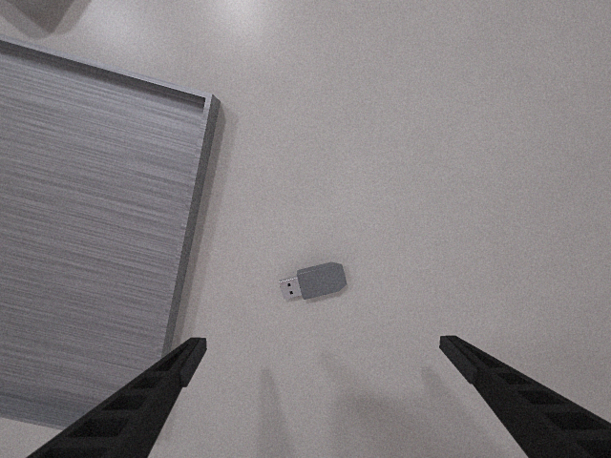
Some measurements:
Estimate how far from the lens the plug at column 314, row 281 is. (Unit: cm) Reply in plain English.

That's 17.2cm.

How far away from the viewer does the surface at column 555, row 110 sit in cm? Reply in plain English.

Looks like 16.4cm.

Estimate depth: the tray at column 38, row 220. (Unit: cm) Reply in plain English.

The depth is 16.7cm.

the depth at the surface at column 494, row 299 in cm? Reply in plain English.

18.4cm from the camera.

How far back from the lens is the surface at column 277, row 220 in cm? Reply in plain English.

About 17.2cm from the camera.

